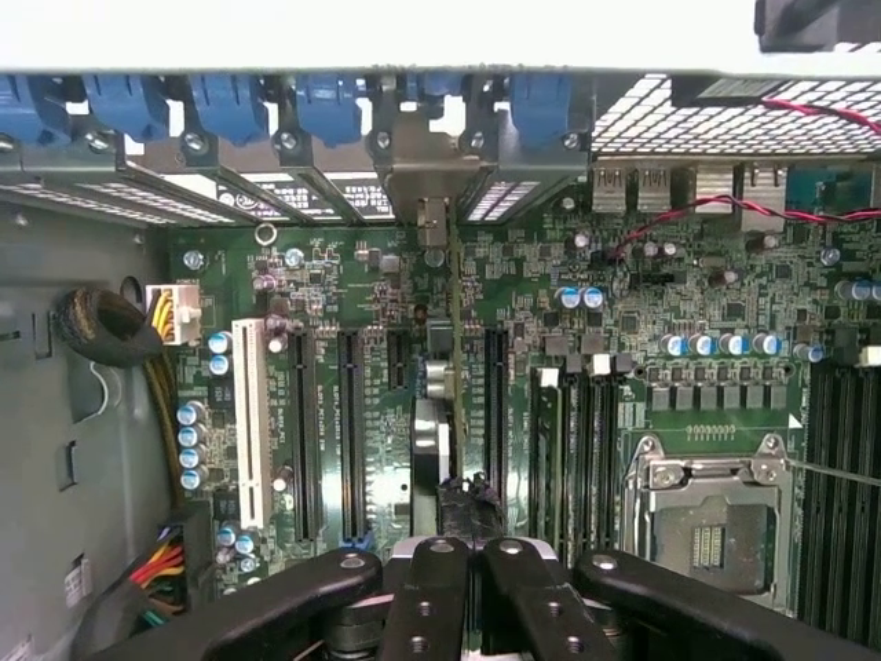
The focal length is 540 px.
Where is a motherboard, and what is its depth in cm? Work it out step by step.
Position in the image: (625, 393)
Edge pixels: (179, 378), (816, 401)
Size in pixels = sqrt((816 - 179)^2 + (401 - 378)^2) = 637 px
Actual size ≈ 27.7 cm
Depth = focal length * actual size / size in pixels = 540 * 27.7 / 637 = 23.5 cm
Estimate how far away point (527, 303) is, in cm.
23.0
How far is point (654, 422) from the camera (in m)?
0.235
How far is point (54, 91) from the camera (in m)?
0.107
